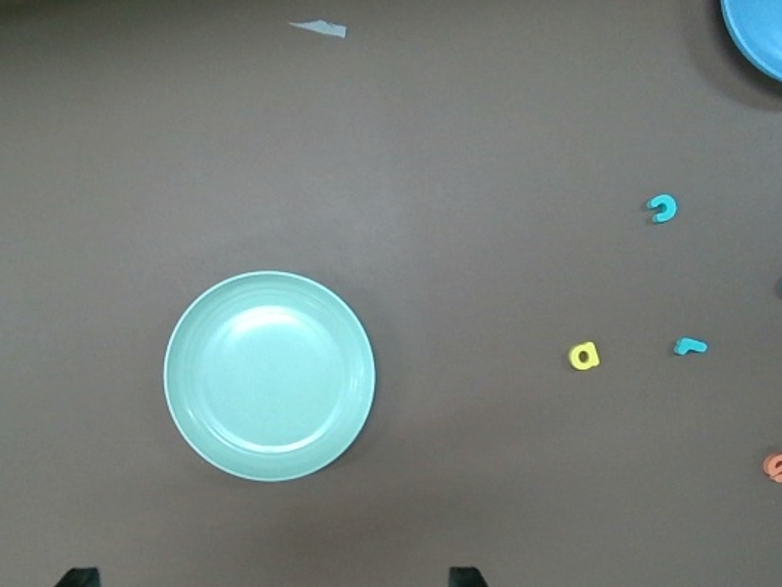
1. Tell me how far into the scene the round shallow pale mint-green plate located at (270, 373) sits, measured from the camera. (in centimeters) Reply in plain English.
The photo places the round shallow pale mint-green plate located at (270, 373) at a depth of 56.8cm.
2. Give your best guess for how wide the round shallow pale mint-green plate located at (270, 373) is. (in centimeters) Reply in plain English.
The span of the round shallow pale mint-green plate located at (270, 373) from edge to edge is 19.6cm.
